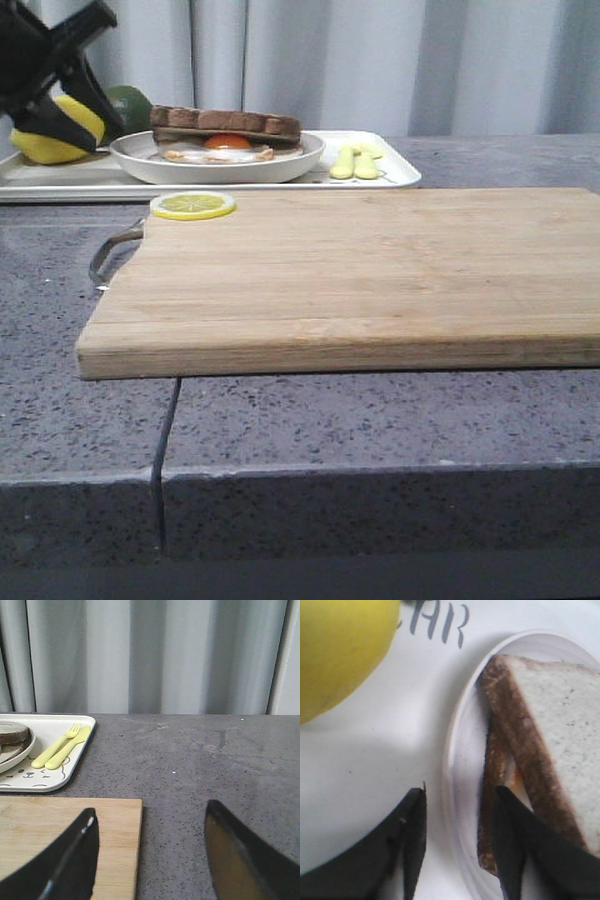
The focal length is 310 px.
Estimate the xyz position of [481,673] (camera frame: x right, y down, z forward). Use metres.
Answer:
(0.018, -0.044, 0.173)

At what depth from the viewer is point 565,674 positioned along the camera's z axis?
18.7cm

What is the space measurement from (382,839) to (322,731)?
8.1 cm

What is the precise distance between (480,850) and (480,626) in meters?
0.15

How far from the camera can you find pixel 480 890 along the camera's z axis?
0.18 meters

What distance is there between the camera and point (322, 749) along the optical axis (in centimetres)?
14.2

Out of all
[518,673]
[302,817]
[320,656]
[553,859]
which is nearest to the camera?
[553,859]

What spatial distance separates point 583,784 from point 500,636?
12.3cm

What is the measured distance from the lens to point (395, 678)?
0.547 feet

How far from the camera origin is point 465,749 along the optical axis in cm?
18.5

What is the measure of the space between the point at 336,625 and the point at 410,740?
8.3 centimetres

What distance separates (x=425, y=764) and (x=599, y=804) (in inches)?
3.67

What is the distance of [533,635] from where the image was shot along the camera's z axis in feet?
0.67

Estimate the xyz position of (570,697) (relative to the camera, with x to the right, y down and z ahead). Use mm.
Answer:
(73, -32, 182)

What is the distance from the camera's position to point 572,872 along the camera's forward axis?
0.07 metres

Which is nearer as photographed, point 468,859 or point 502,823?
point 502,823

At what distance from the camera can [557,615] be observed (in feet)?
0.86

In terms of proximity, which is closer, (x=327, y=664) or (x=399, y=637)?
(x=327, y=664)

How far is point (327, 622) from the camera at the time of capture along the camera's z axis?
0.09 metres

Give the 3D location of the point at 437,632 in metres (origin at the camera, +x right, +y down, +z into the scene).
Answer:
(-0.008, -0.073, 0.188)

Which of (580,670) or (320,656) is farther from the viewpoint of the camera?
(580,670)

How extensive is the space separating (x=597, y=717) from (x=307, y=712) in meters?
0.17

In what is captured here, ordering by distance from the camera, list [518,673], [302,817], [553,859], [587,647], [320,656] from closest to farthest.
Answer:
[553,859], [320,656], [302,817], [518,673], [587,647]
